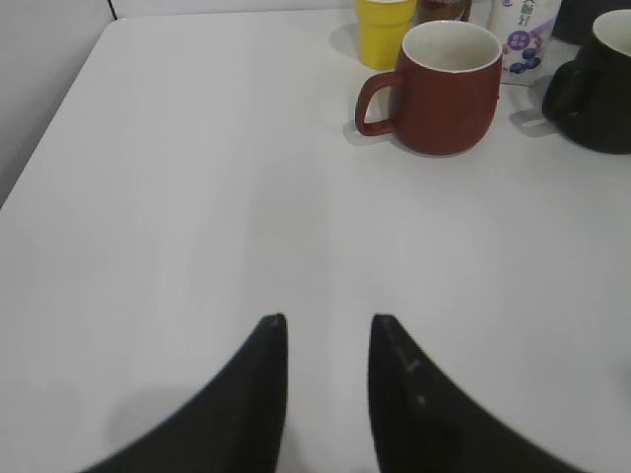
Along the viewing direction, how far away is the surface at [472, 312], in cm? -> roughly 31.3 cm
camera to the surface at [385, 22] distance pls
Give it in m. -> roughly 0.468 m
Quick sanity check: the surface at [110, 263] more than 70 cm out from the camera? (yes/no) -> no
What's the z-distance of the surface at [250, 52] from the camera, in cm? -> roughly 54.3 cm
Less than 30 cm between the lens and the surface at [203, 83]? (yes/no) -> no
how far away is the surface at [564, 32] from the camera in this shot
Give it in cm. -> roughly 52.3 cm
